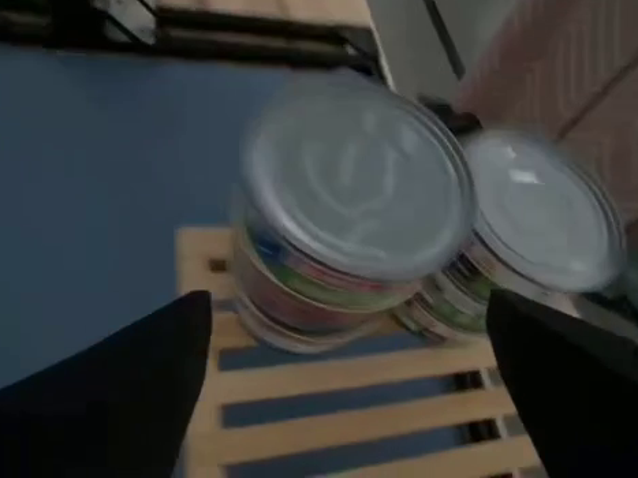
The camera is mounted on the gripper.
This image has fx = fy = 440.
- After rotating the image a quarter turn to the right, would the shiny lid at (548, 226) sit below or above the silver lid at (357, 179)? Return JSON.
- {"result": "below"}
- To push the shiny lid at (548, 226) toward the silver lid at (357, 179), which side of the shiny lid at (548, 226) does my hand go on, right or left, from the camera's view? Return JSON.
- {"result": "right"}
